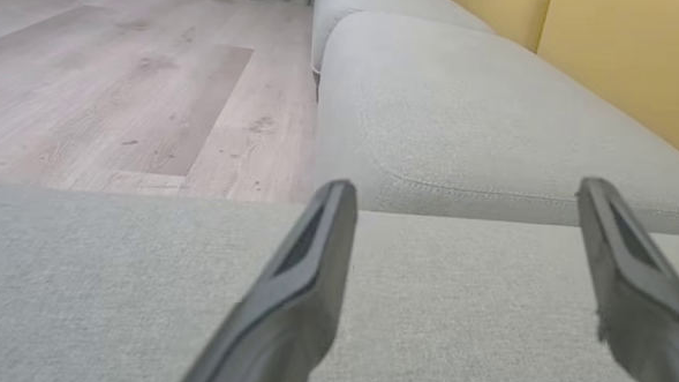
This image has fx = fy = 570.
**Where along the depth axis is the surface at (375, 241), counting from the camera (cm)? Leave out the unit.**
39.4

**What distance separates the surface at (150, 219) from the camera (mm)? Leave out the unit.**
398

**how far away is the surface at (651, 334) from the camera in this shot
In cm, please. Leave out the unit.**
7.1

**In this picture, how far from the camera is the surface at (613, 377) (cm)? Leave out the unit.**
27.9

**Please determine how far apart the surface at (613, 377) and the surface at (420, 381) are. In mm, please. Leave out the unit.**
104

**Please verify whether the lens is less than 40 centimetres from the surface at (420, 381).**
Yes.

